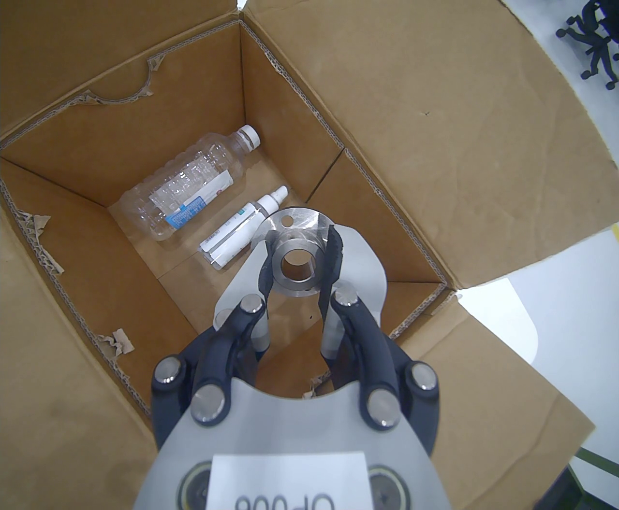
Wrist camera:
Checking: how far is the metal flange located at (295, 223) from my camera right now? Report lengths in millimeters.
Depth: 124 mm.
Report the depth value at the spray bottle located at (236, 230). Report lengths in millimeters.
286 mm or so.
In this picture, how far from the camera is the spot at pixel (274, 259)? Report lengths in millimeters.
Roughly 120 mm from the viewpoint.
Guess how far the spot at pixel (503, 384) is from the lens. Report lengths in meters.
The spot at pixel (503, 384) sits about 0.150 m away.
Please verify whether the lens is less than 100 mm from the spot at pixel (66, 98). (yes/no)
No
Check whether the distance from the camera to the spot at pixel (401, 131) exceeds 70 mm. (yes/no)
Yes
